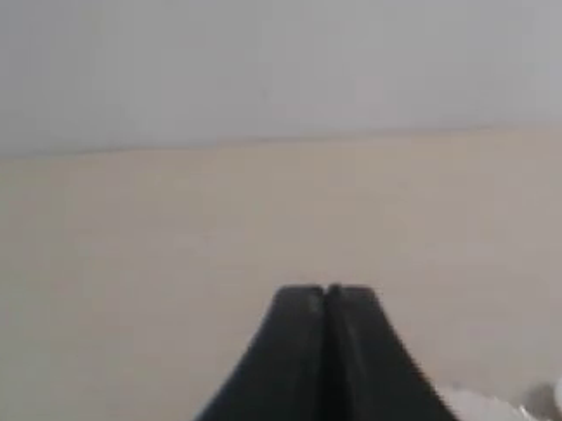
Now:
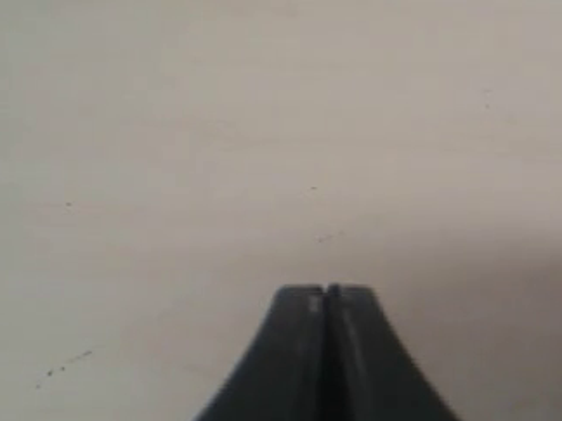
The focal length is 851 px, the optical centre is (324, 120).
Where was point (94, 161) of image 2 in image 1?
out of view
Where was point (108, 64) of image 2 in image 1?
out of view
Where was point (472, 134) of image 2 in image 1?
out of view
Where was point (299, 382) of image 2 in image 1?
on the gripper
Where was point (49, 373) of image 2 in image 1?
out of view
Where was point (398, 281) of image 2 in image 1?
out of view
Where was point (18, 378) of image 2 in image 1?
out of view
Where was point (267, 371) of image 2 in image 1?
on the gripper
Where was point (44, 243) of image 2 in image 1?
out of view
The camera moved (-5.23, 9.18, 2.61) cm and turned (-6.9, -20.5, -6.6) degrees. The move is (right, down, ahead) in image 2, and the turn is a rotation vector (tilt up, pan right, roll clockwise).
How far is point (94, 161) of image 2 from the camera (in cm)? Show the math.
Match in image 1: out of view, so can't triangulate
Depth by eye ≈ 41.9 cm
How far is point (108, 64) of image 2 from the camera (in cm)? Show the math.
Match in image 1: out of view, so can't triangulate
Depth by eye ≈ 49.1 cm
